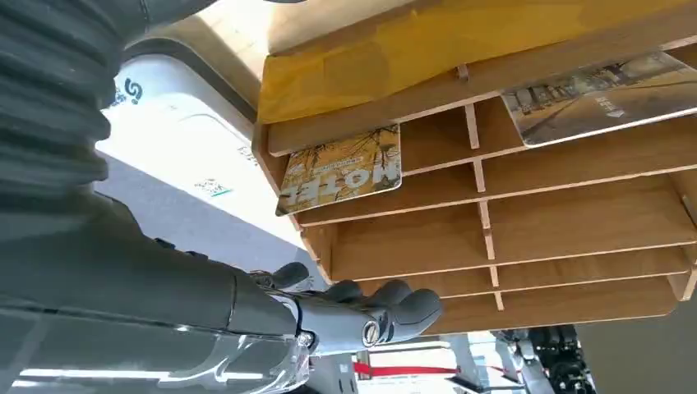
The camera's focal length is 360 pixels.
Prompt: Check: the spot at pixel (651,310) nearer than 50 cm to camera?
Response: Yes.

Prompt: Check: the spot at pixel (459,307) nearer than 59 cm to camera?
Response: Yes.

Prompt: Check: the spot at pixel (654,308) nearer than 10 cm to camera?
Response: No.

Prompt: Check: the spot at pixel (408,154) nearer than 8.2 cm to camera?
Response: No.

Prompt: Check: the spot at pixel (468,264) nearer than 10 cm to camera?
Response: No.

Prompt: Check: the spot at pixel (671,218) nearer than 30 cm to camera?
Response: Yes.

